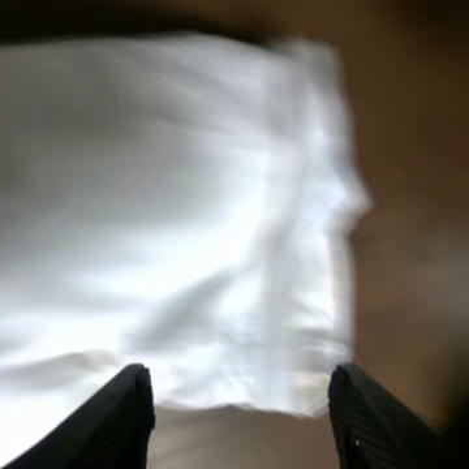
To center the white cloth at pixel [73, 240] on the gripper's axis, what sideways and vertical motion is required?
left: 8.2 centimetres and down: 2.1 centimetres

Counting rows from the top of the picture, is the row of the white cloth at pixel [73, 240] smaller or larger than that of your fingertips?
smaller

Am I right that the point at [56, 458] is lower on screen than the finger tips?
yes

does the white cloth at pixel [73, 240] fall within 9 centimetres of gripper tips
no

